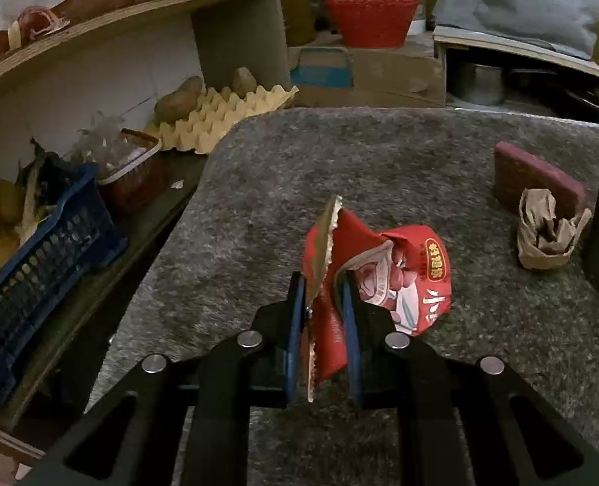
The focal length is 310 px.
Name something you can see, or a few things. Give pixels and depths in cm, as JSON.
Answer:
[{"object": "dark red block", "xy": [538, 177], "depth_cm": 16.3}, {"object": "crumpled red snack wrapper", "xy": [388, 277], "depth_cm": 13.7}, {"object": "grey felt table", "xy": [423, 167], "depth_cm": 26.7}, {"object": "crumpled brown paper bag", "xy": [548, 232], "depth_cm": 15.3}, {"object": "red basket", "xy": [372, 19], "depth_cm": 54.6}, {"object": "egg tray", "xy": [222, 112], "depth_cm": 60.8}]

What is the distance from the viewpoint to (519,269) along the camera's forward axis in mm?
176

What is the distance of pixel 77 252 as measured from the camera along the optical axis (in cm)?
32.5

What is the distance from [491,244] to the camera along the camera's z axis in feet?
0.643

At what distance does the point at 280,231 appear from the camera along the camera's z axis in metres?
0.237

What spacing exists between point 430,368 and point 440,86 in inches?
24.62

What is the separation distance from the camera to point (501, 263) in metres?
0.183

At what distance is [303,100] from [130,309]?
645 millimetres

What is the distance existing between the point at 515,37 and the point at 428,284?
842mm

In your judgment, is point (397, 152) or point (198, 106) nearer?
point (397, 152)

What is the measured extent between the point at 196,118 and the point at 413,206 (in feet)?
1.765

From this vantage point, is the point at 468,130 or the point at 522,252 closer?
the point at 522,252

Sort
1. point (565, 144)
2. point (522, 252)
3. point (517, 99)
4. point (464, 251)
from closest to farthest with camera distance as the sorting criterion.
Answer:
1. point (522, 252)
2. point (464, 251)
3. point (565, 144)
4. point (517, 99)

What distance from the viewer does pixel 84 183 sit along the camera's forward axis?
0.302 m

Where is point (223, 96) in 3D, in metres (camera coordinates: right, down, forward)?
(-0.192, -0.351, 0.682)

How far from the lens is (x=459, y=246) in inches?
7.90

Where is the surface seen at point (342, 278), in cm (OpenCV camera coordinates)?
(1.6, 1.3, 11.4)

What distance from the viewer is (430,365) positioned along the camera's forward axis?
0.067 meters
